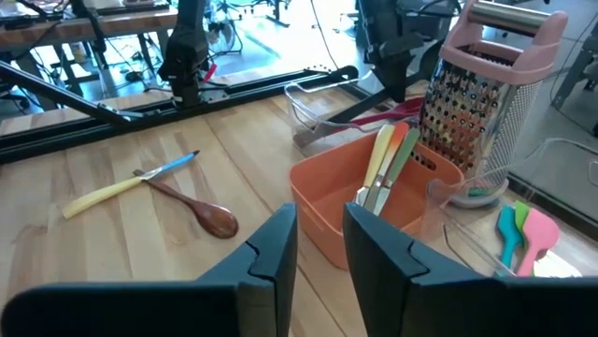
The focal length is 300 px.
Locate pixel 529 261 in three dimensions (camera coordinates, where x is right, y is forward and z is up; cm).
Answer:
(27.4, 35.8, -11.2)

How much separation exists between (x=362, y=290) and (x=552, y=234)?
1.437 ft

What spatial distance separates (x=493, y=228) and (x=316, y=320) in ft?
0.91

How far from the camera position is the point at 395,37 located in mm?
472

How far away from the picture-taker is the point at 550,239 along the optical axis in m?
0.39

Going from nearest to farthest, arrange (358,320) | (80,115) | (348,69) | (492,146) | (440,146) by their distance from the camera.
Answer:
(358,320), (492,146), (440,146), (80,115), (348,69)

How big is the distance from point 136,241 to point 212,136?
0.26 m

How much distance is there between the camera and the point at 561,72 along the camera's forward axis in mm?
2581

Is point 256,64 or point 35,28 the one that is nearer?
point 35,28

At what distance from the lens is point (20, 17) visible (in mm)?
1244

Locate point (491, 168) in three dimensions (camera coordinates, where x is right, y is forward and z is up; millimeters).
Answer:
(262, 413, -2)

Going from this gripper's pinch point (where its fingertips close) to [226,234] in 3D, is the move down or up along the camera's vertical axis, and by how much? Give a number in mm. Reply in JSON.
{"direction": "down", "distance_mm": 70}

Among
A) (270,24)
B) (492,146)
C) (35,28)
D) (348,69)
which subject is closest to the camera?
(492,146)

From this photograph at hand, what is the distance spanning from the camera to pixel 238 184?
19.15 inches

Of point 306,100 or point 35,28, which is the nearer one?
point 306,100

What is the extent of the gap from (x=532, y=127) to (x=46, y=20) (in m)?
2.92

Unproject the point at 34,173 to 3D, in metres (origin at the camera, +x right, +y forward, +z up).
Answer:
(-0.442, 0.506, -0.011)

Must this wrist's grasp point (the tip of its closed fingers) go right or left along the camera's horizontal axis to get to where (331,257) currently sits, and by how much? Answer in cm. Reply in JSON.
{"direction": "right", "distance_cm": 2.8}

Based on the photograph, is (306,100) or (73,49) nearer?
(306,100)

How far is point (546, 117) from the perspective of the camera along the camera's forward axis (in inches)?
91.01

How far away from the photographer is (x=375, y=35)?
47.9 cm

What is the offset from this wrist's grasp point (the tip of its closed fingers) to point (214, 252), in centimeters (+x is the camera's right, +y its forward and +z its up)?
(-11.7, 27.7, -8.9)

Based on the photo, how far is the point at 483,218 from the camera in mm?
431

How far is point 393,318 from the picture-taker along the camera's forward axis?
0.07 m

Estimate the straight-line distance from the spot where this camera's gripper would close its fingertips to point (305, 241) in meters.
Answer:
0.30

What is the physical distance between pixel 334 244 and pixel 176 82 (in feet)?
1.55

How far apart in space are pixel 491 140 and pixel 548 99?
2.88m
